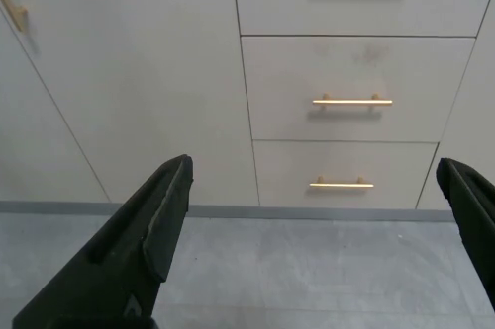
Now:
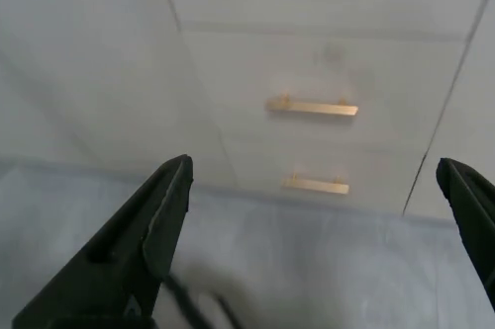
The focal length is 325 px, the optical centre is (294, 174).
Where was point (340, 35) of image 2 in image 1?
[381, 36]
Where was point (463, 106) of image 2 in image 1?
[469, 93]
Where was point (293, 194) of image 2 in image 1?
[315, 201]
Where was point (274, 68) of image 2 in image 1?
[322, 69]
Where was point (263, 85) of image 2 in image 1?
[309, 86]
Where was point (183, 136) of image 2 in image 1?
[218, 148]
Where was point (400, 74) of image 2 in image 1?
[423, 69]
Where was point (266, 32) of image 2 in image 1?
[322, 36]
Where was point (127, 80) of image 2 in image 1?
[176, 90]
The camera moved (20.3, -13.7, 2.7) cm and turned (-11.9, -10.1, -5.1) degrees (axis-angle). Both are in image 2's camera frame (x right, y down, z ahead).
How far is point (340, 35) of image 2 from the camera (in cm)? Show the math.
Same point in image 1: (381, 36)
Lens distortion: small
With the camera's turn undone = (381, 36) rotated by (11.9, 10.1, 5.1) degrees = (480, -54)
Parallax in x = 480 - 340 = 140 px
Pixels from centre = 480 - 294 = 186 px
Depth = (focal length * move right - pixels from centre * move ahead) / parallax = (325 * 20.3 - 186 * 2.7) / 140 = (6597.5 - 502.2) / 140 = 6095.3 / 140 = 43.5 cm
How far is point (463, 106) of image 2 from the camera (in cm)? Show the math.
Same point in image 1: (469, 93)
Lens distortion: small
With the camera's turn undone = (469, 93) rotated by (11.9, 10.1, 5.1) degrees = (582, 23)
Parallax in x = 582 - 463 = 119 px
Pixels from centre = 582 - 294 = 288 px
Depth = (focal length * move right - pixels from centre * move ahead) / parallax = (325 * 20.3 - 288 * 2.7) / 119 = (6597.5 - 777.6) / 119 = 5819.9 / 119 = 48.9 cm
